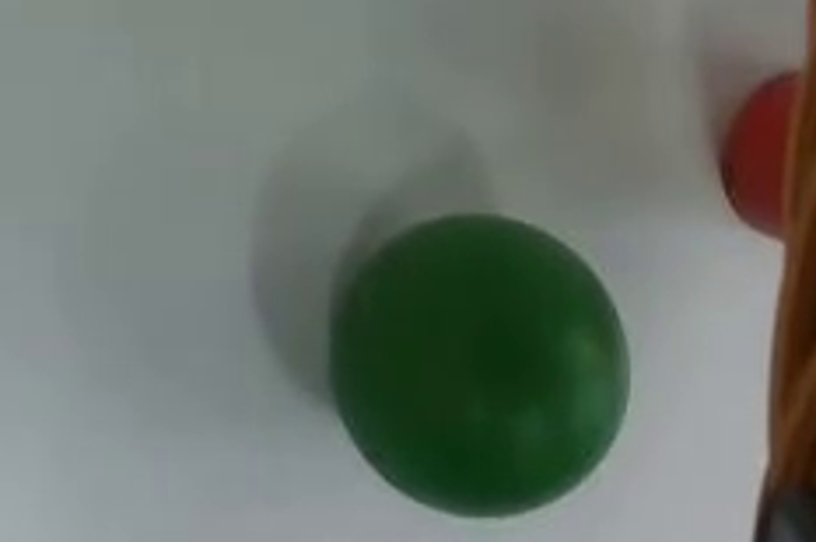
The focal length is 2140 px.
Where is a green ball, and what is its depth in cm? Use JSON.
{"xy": [478, 365], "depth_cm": 30.2}
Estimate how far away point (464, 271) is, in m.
0.309
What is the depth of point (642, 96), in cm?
34.7
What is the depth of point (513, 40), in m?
0.335
